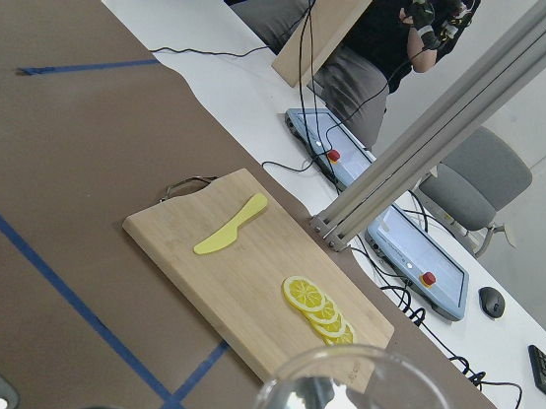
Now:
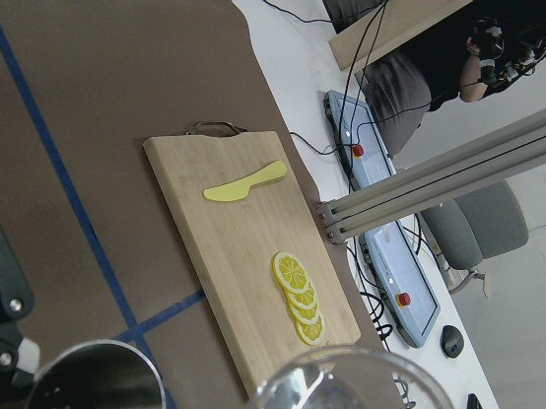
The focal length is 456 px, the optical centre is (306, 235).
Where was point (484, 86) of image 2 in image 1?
[432, 52]
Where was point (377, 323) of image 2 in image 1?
[410, 310]
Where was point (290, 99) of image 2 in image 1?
[252, 131]
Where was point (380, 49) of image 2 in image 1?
[321, 54]
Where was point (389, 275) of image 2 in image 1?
[406, 261]
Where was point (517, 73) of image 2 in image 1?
[457, 28]
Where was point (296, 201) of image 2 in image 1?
[286, 225]
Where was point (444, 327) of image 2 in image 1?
[480, 291]
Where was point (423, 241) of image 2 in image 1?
[428, 217]
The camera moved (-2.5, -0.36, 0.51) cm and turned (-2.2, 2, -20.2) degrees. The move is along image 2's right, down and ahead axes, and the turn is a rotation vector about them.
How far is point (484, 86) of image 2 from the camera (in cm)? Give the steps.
In image 1: (432, 52)
Lens distortion: small
Without the rotation = (432, 52) rotated by (2.2, -2, 20.2) degrees = (475, 86)
Shift in x = 475 - 484 = -9 px, too small to triangulate
Depth by eye ~ 149.2 cm
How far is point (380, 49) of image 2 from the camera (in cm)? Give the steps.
In image 1: (321, 54)
Lens distortion: small
Without the rotation = (321, 54) rotated by (2.2, -2, 20.2) degrees = (371, 48)
Shift in x = 371 - 380 = -9 px, too small to triangulate
Depth by eye ~ 125.4 cm
